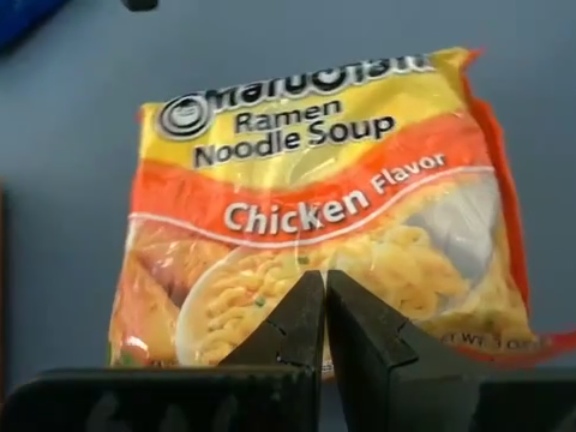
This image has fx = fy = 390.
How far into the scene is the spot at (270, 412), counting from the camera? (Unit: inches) 1.4 inches
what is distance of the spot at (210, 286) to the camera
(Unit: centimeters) 11.2 centimeters
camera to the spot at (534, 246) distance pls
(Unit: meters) 0.130 meters
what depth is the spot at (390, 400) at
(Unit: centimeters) 5.7 centimeters
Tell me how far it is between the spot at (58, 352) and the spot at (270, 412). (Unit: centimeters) 15.0 centimeters
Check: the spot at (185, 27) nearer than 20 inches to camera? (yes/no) yes
